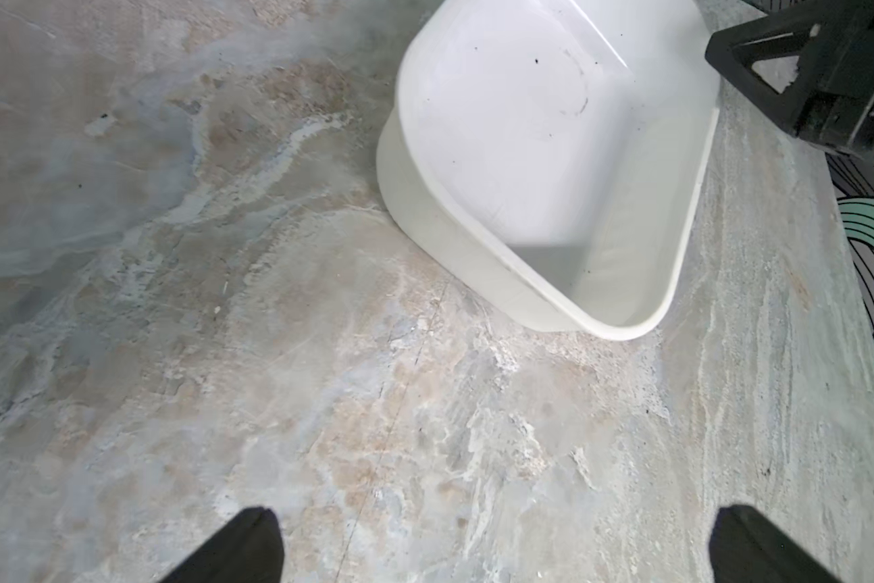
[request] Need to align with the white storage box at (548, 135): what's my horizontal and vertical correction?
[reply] Right: 3.4 cm and up: 2.8 cm
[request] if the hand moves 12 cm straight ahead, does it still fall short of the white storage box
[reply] Yes
